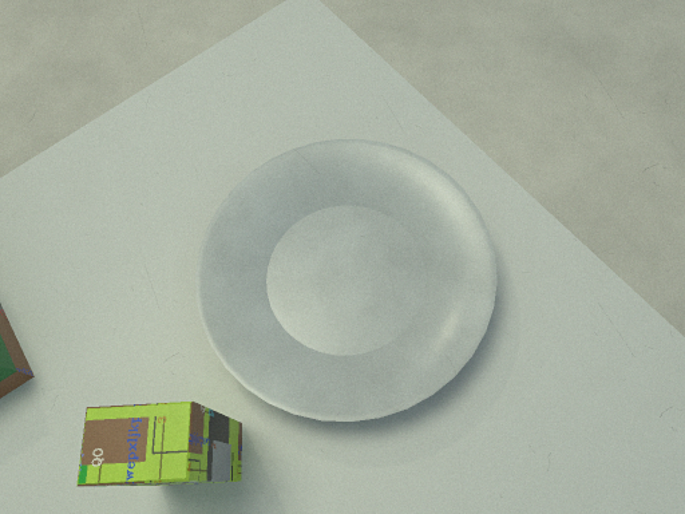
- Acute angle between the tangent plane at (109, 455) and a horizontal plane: 0°
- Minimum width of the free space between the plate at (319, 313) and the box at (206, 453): 13mm
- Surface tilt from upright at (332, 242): 90°
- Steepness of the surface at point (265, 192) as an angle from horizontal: 26°
